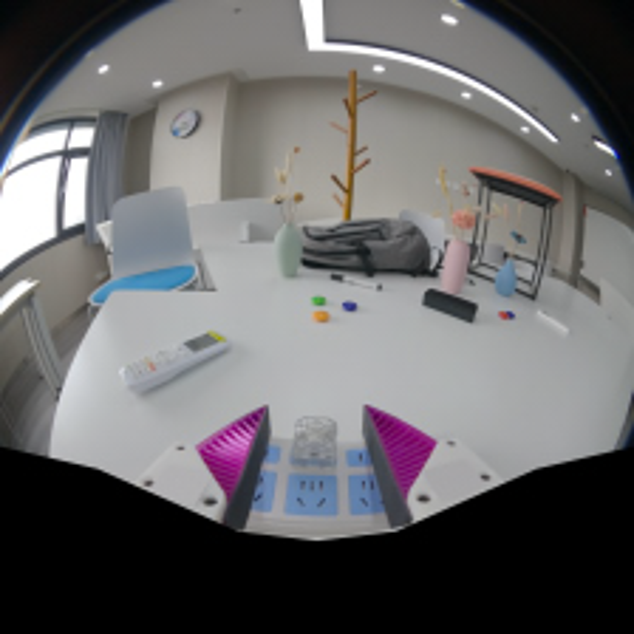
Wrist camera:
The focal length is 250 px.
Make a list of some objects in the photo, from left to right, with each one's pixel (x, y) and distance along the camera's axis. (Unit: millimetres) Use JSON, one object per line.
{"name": "white chair", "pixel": [151, 244], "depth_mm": 910}
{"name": "white remote control", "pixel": [154, 369], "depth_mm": 255}
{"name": "white chair", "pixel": [256, 219], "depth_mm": 1513}
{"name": "green vase", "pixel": [287, 241], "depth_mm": 633}
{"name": "wooden coat rack", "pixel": [352, 165], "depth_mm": 1122}
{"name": "gray backpack", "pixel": [375, 244], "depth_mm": 711}
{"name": "pink vase", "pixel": [457, 258], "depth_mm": 606}
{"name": "blue vase", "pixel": [505, 281], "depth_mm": 658}

